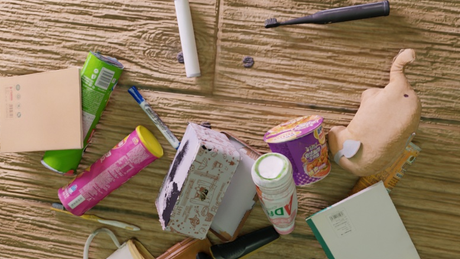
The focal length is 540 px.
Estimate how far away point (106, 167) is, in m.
1.005
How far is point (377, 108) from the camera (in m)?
0.884
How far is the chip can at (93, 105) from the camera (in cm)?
102.1
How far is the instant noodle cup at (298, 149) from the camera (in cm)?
96.7
